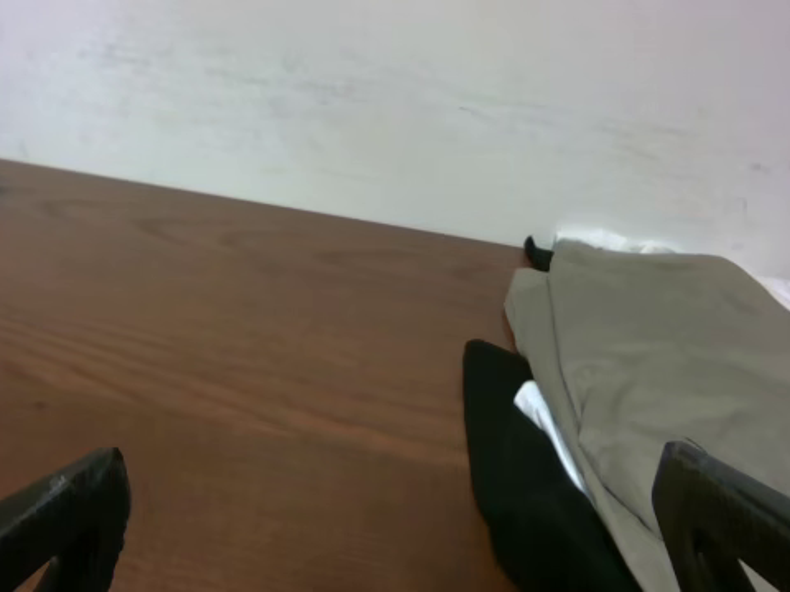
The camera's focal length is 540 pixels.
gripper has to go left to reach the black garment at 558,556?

no

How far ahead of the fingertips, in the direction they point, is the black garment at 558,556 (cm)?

The approach-axis offset between the TCP and the black garment at 558,556 is 11.9 cm.

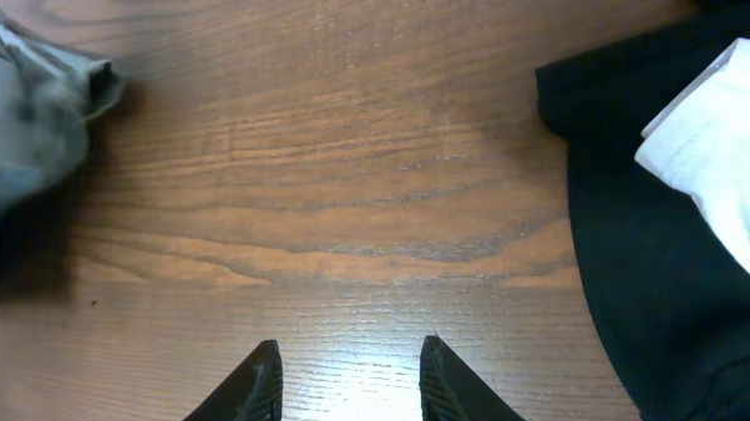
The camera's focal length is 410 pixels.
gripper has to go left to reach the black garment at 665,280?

no

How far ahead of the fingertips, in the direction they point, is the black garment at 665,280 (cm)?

The approach-axis offset between the TCP and the black garment at 665,280 is 8.3 cm.

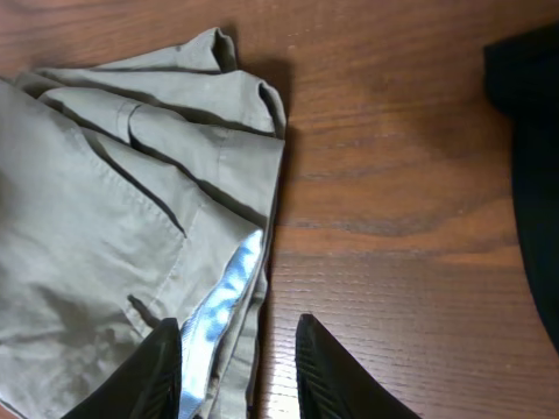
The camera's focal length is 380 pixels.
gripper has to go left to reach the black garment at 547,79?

no

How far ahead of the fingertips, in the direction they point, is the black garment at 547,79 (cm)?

The approach-axis offset between the TCP and the black garment at 547,79 is 10.7 cm.

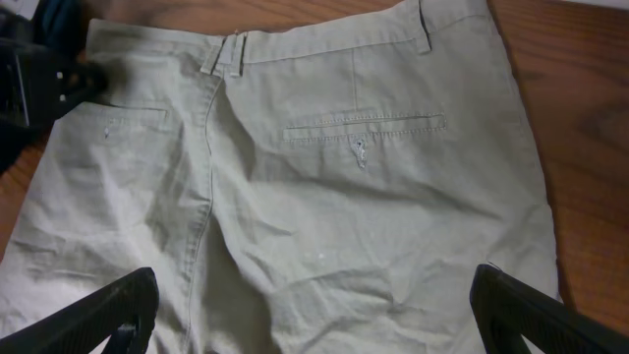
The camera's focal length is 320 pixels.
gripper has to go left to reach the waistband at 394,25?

no

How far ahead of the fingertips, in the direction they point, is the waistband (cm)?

The approach-axis offset between the TCP and the waistband is 24.1 cm.

